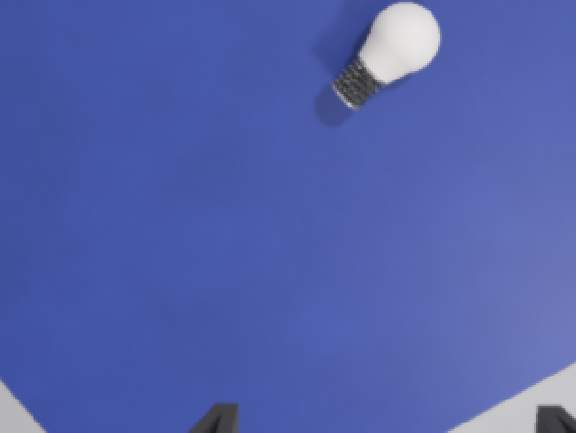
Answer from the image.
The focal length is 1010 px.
> Distance from the spot at (102, 27) to the bulb at (389, 52)?
121 mm
> Give me the depth of the spot at (56, 125).
440 mm
> Between the spot at (33, 238) and the spot at (307, 250), what's the distance?
123 mm
> Say how far the spot at (56, 125) is from the spot at (488, 39).
189 mm
> For this image, determine the depth of the spot at (488, 39).
421 mm
> Quick one: depth of the bulb at (389, 52)?
399 mm
> How far is the spot at (102, 27) from me, looking through this camera?
424 mm
> Please tell me the depth of the spot at (307, 250) as seen from the camera.
458 mm
